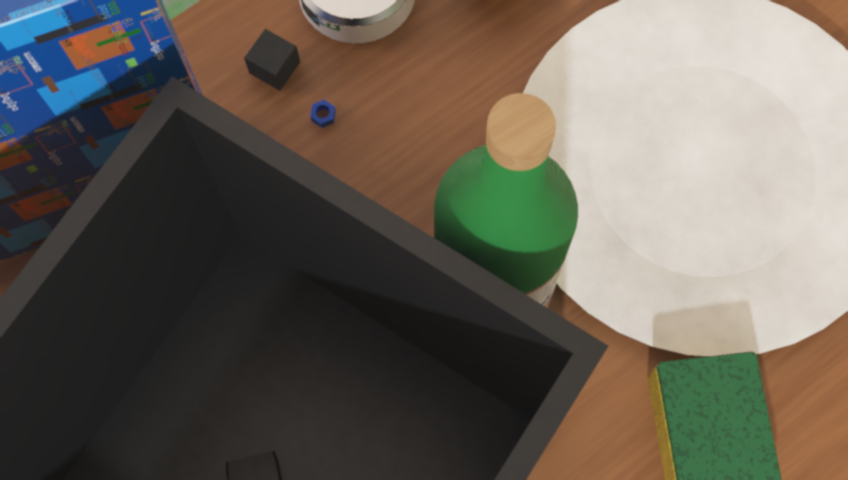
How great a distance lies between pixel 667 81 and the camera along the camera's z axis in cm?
86.2

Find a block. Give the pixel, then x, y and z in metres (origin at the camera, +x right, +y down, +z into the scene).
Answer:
(272, 59), at (-0.105, -0.125, 0.844)

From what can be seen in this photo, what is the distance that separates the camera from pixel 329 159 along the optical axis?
0.850m

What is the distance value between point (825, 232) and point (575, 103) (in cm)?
19.0

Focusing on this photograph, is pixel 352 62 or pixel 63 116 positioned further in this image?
pixel 352 62

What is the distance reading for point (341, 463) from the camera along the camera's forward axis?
0.785m

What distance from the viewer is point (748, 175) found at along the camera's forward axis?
0.840m

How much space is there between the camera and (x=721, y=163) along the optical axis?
843mm

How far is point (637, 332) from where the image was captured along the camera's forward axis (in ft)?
2.617

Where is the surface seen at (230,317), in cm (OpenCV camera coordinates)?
(-12.9, 5.2, 81.4)

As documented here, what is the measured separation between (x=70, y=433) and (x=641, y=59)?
0.459 m

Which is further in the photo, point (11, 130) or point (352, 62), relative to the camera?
point (352, 62)

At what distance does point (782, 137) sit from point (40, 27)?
0.506 metres

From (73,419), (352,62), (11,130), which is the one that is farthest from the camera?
(352,62)

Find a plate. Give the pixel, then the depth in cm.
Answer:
(703,171), 84.2 cm

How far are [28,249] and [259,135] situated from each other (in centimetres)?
28.4

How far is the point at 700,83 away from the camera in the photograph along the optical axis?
2.825 feet

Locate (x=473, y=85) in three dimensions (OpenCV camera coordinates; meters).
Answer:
(0.035, -0.109, 0.866)

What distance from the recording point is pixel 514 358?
2.190 feet
